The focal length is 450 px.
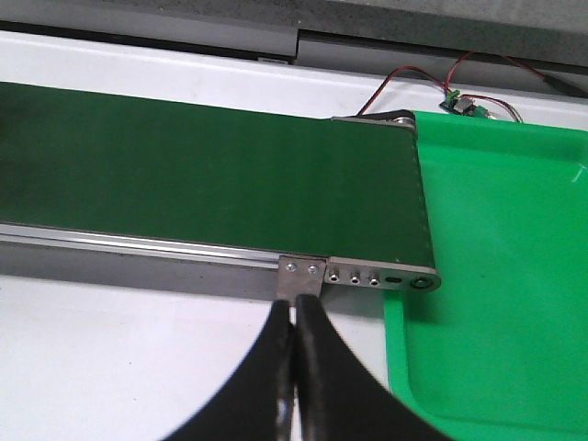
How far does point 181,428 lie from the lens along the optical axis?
0.063m

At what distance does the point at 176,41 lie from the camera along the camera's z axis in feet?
1.859

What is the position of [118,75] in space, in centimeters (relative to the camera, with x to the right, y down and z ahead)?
(-20.0, -15.6, 53.0)

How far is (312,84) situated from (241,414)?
1.702 ft

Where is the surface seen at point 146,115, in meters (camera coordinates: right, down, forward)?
(-0.122, -0.080, 0.385)

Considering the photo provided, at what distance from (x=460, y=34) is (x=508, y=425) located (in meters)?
0.401

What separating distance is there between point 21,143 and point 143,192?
4.27 inches

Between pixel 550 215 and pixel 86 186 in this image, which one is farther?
pixel 550 215

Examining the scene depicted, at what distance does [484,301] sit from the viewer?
37.2cm

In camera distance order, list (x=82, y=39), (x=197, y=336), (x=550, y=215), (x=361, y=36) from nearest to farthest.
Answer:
(x=197, y=336) < (x=550, y=215) < (x=361, y=36) < (x=82, y=39)

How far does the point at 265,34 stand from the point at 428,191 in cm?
27.5

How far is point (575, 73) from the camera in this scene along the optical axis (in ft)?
1.810

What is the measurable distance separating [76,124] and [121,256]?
0.413 feet

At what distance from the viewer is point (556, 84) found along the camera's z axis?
0.566 meters

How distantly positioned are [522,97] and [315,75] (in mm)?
256

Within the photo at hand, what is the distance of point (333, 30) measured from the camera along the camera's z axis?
523 mm

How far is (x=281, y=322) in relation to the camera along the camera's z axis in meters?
0.098

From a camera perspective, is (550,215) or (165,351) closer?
(165,351)

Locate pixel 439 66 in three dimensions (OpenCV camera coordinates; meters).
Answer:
(0.183, -0.176, 0.560)

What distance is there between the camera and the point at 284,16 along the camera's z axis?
1.692 ft

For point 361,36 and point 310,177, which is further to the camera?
point 361,36

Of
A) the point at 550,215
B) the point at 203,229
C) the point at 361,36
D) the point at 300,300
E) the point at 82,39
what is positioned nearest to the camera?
the point at 300,300

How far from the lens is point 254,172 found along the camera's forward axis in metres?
0.355
